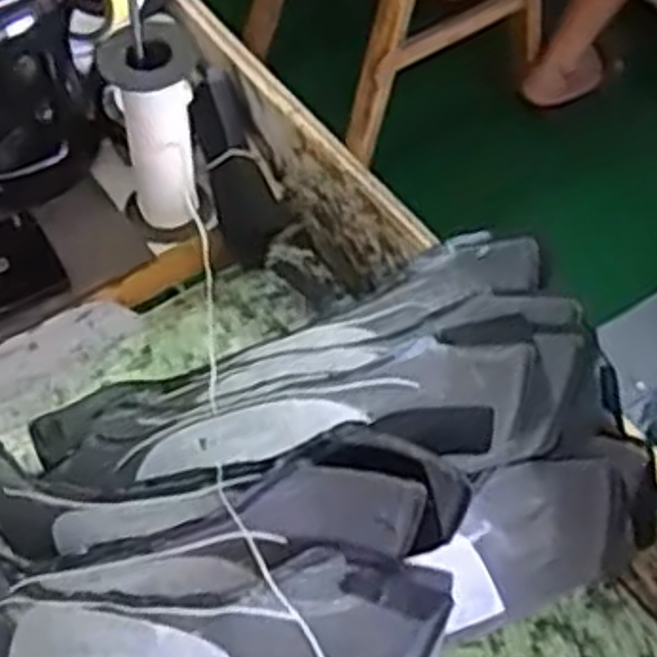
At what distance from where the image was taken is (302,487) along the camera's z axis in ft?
1.618

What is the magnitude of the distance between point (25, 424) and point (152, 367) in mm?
91

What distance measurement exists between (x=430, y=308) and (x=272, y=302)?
152 millimetres

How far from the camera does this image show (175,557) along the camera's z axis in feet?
1.655

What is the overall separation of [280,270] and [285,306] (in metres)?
0.030

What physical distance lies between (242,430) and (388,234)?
0.177 meters

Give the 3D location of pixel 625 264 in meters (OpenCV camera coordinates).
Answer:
(0.492, -0.107, 1.866)

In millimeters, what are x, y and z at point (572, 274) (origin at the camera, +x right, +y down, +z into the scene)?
(411, -93, 1891)

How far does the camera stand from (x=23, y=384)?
0.689 metres

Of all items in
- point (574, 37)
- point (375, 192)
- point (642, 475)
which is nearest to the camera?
point (642, 475)

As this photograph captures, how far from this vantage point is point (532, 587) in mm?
565

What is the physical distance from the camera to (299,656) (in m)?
0.483

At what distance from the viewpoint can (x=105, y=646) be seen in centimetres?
48.5

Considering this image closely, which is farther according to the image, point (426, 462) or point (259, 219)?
point (259, 219)

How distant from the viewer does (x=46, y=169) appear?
70.4 cm

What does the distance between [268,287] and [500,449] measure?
23.3cm

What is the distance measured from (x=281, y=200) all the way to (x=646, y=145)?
128.0 centimetres

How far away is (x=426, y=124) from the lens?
1.957m

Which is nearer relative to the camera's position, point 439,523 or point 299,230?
point 439,523

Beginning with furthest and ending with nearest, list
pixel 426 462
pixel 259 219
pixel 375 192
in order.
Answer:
pixel 259 219 > pixel 375 192 > pixel 426 462

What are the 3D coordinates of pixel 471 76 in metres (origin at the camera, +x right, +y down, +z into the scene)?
(0.249, -0.443, 1.928)

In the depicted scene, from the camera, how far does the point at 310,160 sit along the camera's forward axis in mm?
709

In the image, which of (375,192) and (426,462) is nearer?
(426,462)
